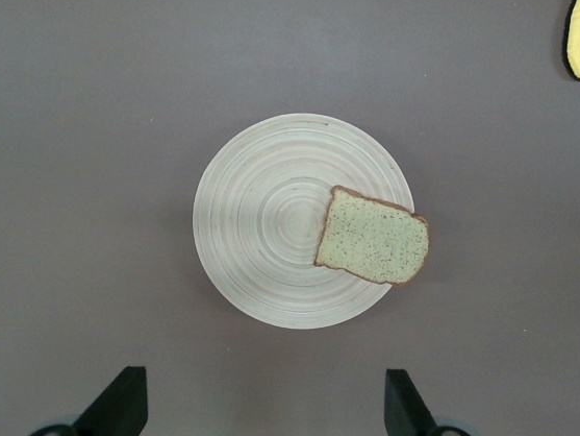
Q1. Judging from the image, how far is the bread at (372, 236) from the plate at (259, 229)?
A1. The direct distance between the bread at (372, 236) and the plate at (259, 229) works out to 15.7 cm.

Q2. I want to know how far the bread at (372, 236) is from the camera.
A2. The camera is separated from the bread at (372, 236) by 53.8 cm.

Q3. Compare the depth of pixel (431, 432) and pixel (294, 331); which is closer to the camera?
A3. Comparing pixel (431, 432) with pixel (294, 331), the nearer to the camera is pixel (431, 432).

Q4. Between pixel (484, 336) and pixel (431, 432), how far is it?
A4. The segment joining pixel (431, 432) and pixel (484, 336) has a length of 58.5 cm.

